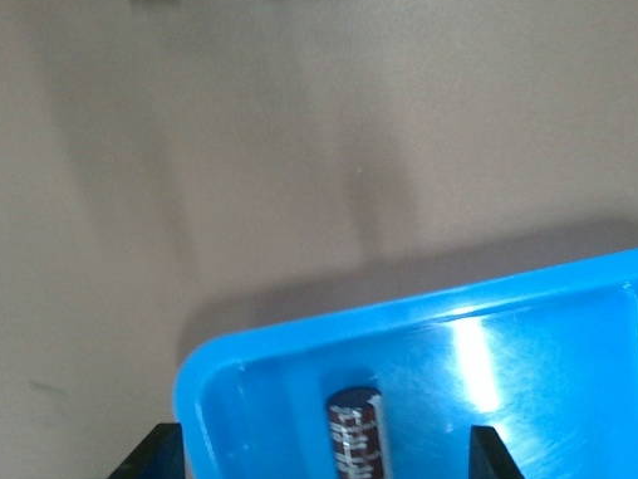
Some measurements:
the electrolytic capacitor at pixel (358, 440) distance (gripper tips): 3.0 inches
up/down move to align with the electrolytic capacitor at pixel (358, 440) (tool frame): down by 1.1 inches
